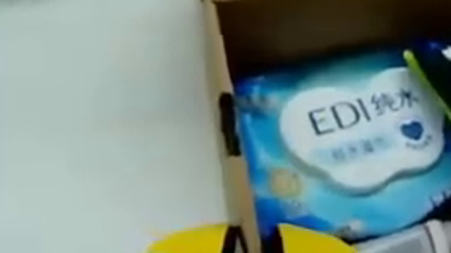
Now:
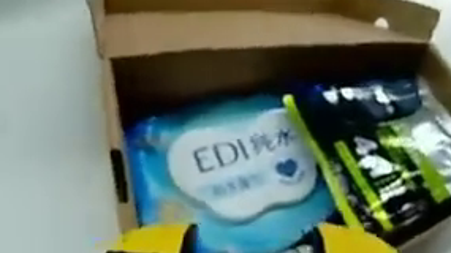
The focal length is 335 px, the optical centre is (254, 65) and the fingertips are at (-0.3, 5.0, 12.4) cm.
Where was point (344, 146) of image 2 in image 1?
out of view
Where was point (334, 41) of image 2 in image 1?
out of view
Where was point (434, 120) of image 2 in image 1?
out of view
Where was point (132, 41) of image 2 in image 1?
out of view
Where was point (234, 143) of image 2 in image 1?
[354, 103]
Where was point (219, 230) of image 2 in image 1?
[340, 201]
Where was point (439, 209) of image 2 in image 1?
out of view
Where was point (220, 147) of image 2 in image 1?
[339, 108]
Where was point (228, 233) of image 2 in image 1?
[351, 205]
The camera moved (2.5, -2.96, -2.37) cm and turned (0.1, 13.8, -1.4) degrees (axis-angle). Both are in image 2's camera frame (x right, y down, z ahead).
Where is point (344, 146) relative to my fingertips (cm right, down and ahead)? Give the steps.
Same point in image 1: out of view, so can't triangulate
Depth ≈ 22.4 cm
Right of the camera ≈ 6.3 cm
Down from the camera ≈ 5.7 cm
From the fingertips = (right, down, depth) − fingertips = (6.3, 5.7, 22.4) − (-0.3, 5.0, 12.4) = (6.6, 0.7, 10.0) cm
If I closed now, would that point be between the fingertips? no
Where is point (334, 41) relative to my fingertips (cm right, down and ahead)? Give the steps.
Same point in image 1: out of view, so can't triangulate
Depth ≈ 26.0 cm
Right of the camera ≈ 6.4 cm
Down from the camera ≈ -1.9 cm
From the fingertips = (right, down, depth) − fingertips = (6.4, -1.9, 26.0) − (-0.3, 5.0, 12.4) = (6.7, -6.9, 13.6) cm
If I closed now, would that point be between the fingertips? no
